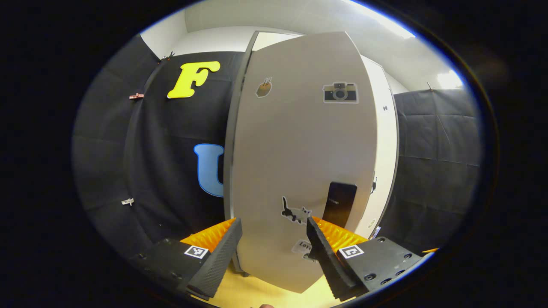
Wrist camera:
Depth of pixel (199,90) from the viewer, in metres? 0.598 m
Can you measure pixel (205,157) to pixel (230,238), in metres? 0.600 m
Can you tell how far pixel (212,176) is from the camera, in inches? 24.7 in
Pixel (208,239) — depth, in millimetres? 86 mm
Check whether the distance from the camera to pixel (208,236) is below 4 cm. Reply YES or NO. NO
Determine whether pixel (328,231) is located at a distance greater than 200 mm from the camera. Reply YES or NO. NO
